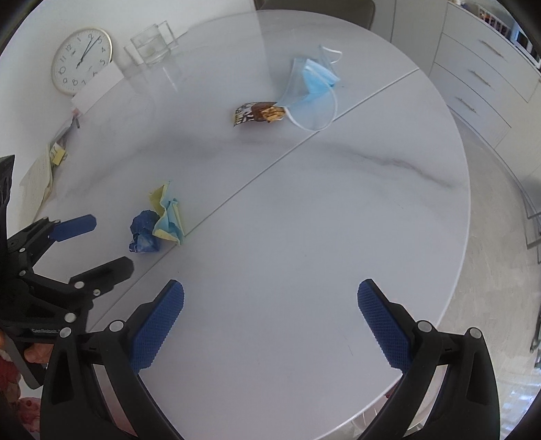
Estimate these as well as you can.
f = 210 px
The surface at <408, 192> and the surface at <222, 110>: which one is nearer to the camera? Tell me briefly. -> That would be the surface at <408, 192>.
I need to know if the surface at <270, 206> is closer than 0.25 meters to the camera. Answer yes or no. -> yes
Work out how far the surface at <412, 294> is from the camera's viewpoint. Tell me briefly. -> Somewhere near 0.149 meters.
